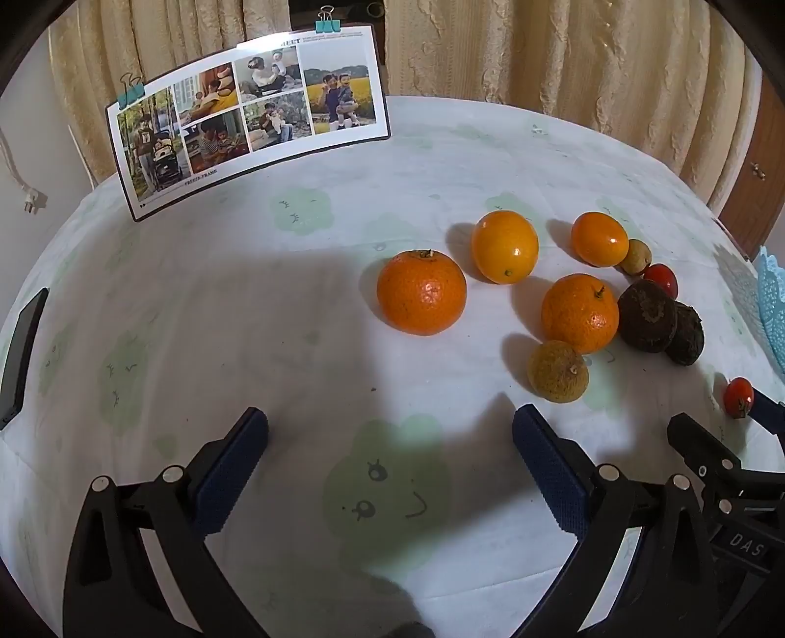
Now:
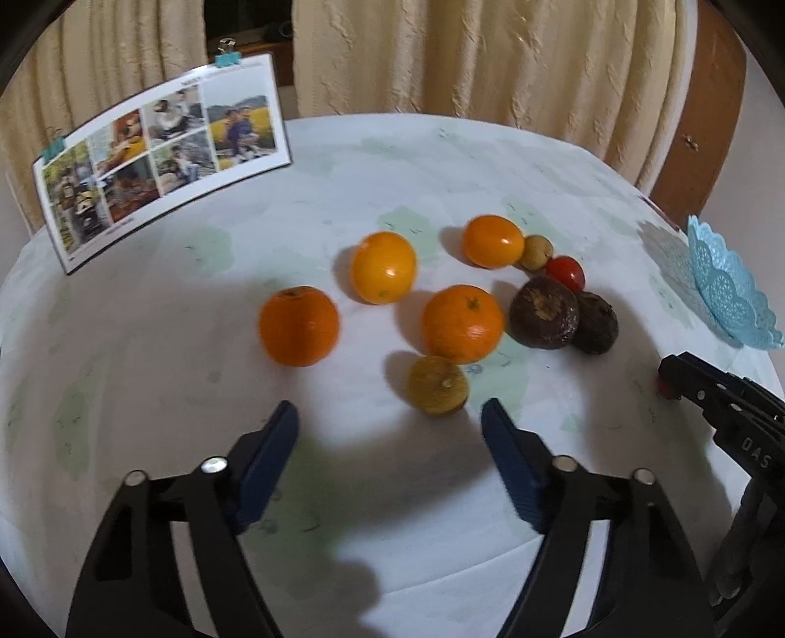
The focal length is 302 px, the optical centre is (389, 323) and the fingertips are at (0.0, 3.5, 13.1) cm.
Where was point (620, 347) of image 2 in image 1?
[700, 362]
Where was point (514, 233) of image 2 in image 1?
[621, 234]
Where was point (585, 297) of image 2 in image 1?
[679, 307]
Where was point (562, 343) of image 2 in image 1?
[660, 347]
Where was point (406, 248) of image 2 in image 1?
[531, 231]
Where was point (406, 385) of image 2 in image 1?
[527, 369]
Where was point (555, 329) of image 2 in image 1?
[657, 332]
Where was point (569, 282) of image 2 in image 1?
[666, 290]
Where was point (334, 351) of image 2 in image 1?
[454, 324]
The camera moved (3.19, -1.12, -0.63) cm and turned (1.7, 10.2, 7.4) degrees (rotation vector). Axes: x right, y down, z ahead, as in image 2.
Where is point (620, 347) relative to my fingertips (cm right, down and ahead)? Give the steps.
Same point in image 1: (700, 362)
Lens distortion: too large to triangulate
Depth ≈ 15.9 cm
Right of the camera ≈ 15.5 cm
Down from the camera ≈ 1.6 cm
From the fingertips = (right, down, depth) - fingertips = (15.5, 1.6, 15.9) - (0.0, 3.5, 13.1) = (15.5, -1.9, 2.8) cm
Between the fingers? no
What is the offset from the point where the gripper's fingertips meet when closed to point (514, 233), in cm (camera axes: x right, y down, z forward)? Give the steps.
Same point in image 1: (621, 234)
Lens distortion: too large to triangulate
Depth ≈ 17.8 cm
Right of the camera ≈ 8.1 cm
Down from the camera ≈ -5.8 cm
From the fingertips = (right, down, depth) - fingertips = (8.1, -5.8, 17.8) - (0.0, 3.5, 13.1) = (8.1, -9.3, 4.7) cm
Between the fingers? no
